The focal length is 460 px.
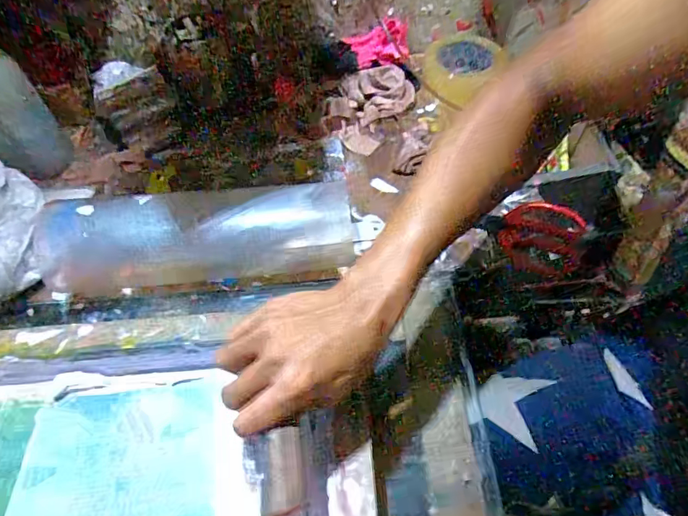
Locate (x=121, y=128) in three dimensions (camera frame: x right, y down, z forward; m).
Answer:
(-0.283, -0.165, 0.585)

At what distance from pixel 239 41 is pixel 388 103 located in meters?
0.233

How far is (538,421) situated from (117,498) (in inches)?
14.97

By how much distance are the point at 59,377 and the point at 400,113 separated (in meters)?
0.501

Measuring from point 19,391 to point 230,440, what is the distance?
205 millimetres

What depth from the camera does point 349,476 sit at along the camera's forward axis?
0.341m

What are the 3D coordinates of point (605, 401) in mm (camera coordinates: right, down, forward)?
(247, 136, 435)

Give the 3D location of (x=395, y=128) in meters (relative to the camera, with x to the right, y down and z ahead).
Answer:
(0.070, -0.175, 0.621)

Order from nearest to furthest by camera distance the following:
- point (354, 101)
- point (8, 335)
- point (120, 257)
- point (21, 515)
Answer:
point (21, 515)
point (8, 335)
point (120, 257)
point (354, 101)

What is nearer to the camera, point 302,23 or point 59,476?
point 59,476

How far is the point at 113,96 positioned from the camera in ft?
1.934

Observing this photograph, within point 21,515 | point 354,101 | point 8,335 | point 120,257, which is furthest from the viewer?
point 354,101

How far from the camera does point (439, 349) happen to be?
0.471 meters

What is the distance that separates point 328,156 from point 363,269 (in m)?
0.278

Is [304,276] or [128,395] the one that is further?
[304,276]

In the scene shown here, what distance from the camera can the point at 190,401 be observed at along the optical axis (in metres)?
0.415

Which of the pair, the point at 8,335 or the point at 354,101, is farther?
the point at 354,101

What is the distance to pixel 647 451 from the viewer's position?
412 millimetres

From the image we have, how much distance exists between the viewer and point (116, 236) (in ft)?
1.501

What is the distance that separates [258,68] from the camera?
2.225 feet

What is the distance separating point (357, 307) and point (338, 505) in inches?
5.64

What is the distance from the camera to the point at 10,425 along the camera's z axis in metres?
0.405

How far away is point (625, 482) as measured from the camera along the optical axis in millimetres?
411
